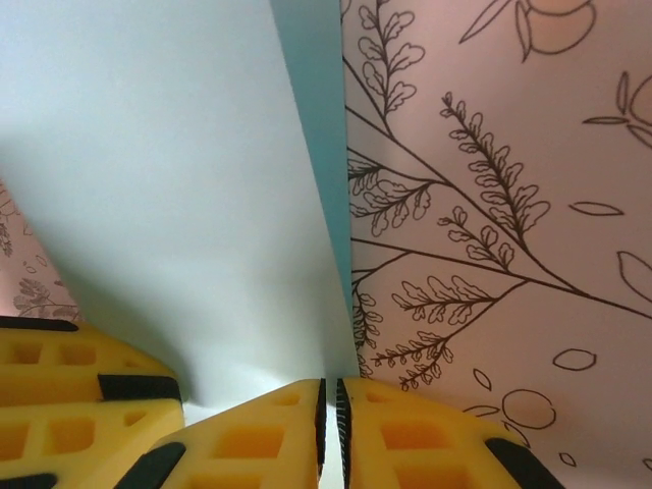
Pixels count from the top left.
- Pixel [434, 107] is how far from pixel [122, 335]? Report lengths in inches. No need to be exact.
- ~4 in
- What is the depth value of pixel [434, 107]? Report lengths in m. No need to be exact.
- Close to 0.06 m.
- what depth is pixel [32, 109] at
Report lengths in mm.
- About 98 mm from the camera.
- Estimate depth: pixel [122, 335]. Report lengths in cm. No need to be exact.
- About 12 cm.
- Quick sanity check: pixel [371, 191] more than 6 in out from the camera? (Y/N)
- N
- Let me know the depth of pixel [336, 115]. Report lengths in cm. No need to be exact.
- About 7 cm.
